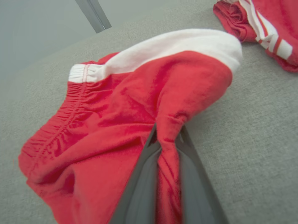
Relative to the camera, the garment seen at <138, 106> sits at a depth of 11.0 cm.
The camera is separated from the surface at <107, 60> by 14.9 cm.
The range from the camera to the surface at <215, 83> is 8.5 cm.
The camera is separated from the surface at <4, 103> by 29.4 cm.
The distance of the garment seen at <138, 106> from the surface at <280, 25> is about 16.2 cm.
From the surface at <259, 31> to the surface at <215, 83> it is 10.7 cm.
